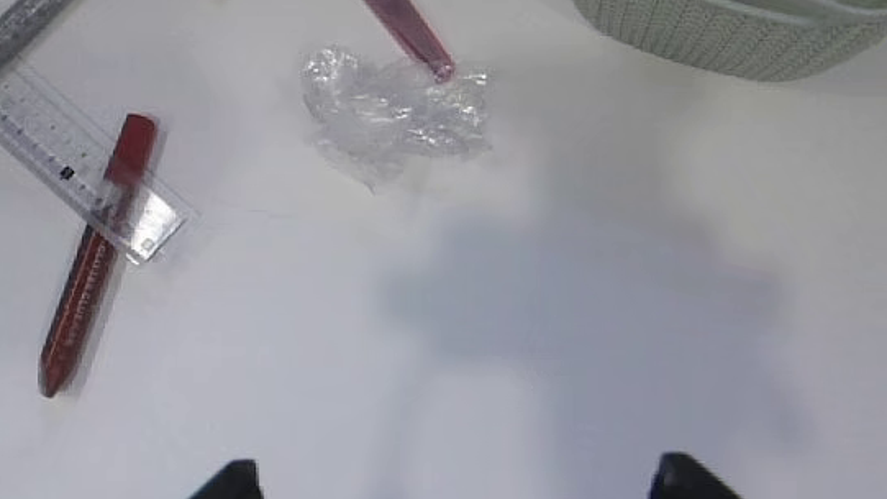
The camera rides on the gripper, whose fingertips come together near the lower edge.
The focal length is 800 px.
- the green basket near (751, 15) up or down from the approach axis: Up
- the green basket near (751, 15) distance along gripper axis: 21 centimetres
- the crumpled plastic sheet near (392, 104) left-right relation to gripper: Left
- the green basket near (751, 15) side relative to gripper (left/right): Right
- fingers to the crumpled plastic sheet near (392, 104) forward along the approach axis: 28 centimetres
